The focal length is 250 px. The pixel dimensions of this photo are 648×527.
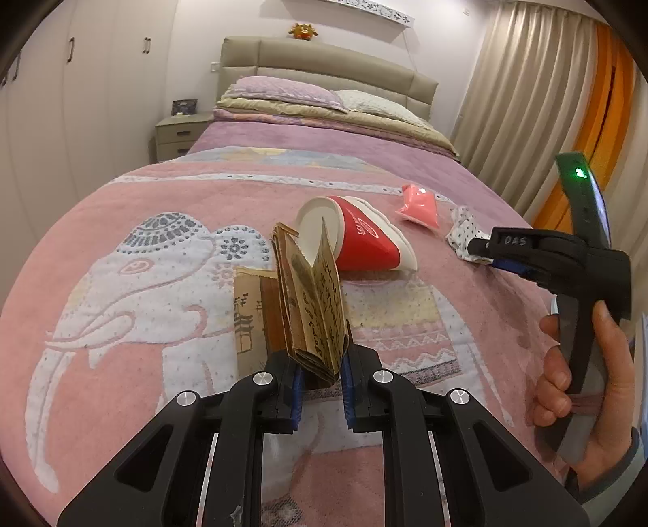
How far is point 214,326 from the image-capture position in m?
0.134

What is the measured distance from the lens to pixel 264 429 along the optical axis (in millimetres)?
61

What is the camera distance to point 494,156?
1.660 metres

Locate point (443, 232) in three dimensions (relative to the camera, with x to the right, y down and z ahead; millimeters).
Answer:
(131, -39, 251)

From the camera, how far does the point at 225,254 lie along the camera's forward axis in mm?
172

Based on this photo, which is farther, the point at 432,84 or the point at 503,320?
the point at 432,84

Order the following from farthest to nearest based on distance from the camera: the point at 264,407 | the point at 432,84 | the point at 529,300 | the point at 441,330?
1. the point at 432,84
2. the point at 529,300
3. the point at 441,330
4. the point at 264,407

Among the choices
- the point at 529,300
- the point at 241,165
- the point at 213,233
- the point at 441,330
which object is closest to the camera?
the point at 441,330

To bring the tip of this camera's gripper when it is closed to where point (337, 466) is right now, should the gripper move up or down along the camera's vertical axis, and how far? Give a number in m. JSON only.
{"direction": "down", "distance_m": 0.062}

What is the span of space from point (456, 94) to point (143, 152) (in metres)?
2.929

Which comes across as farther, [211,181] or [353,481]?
[211,181]

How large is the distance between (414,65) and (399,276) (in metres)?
2.533

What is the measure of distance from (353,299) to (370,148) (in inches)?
46.11

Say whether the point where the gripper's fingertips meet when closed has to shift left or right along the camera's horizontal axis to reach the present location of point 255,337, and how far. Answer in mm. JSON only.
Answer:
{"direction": "left", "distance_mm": 39}

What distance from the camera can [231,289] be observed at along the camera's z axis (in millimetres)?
154

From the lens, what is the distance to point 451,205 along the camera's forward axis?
0.310 metres

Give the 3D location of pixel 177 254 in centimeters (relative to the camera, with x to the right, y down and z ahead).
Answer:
(-10.9, -1.1, 16.2)

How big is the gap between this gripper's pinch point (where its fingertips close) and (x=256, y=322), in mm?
42

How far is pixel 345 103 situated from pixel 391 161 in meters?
0.653

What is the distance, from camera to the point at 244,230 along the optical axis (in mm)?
193

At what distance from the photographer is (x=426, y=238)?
0.235 meters

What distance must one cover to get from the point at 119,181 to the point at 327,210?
0.261 meters

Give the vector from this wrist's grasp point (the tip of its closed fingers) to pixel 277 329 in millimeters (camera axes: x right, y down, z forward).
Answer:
(-27, 1, 11)

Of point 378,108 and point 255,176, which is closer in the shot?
point 255,176

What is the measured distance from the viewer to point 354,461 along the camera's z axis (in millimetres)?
97

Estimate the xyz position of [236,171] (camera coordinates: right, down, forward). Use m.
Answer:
(-0.102, -0.113, 0.260)

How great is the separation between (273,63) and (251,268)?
1.974 metres
